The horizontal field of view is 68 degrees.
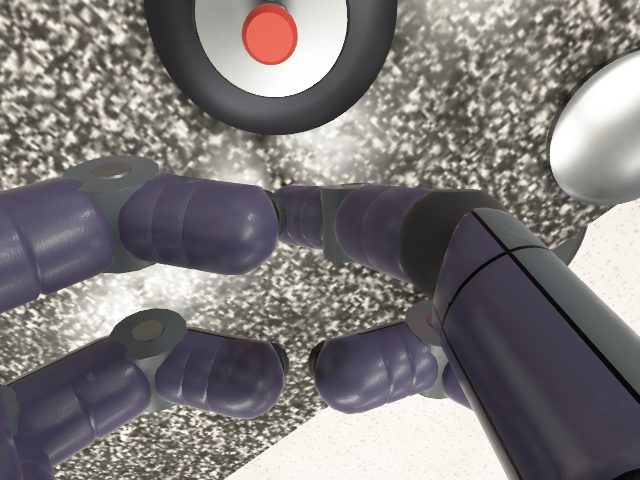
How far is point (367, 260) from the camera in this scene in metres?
0.112

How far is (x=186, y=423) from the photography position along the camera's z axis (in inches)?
24.53

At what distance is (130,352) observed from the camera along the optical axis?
116 millimetres

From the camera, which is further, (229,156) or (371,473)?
(371,473)

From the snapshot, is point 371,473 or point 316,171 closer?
point 316,171

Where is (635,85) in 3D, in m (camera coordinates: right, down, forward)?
(0.273, -0.133, 0.413)

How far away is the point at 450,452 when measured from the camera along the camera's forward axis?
87.85 inches

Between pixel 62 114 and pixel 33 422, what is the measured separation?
1.224 ft

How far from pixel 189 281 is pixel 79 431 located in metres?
0.408

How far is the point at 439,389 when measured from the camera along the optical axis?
127 millimetres

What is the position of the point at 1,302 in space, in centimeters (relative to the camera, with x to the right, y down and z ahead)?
(-5.6, 1.1, 8.5)

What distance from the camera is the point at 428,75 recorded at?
0.409 metres

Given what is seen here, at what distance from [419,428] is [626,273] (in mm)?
1054

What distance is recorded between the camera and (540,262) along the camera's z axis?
6.9 centimetres

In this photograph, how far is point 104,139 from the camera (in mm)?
420

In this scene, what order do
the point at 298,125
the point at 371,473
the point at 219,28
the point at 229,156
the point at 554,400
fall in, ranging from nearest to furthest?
1. the point at 554,400
2. the point at 219,28
3. the point at 298,125
4. the point at 229,156
5. the point at 371,473

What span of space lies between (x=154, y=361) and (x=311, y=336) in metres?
0.450

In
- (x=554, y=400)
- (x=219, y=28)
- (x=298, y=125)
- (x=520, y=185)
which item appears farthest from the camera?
(x=520, y=185)

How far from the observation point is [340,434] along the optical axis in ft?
6.920

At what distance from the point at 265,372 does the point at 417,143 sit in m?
0.362

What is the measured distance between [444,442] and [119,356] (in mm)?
2343

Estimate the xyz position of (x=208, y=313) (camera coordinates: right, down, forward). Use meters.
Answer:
(-0.123, 0.081, 0.530)

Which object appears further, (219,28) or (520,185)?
(520,185)
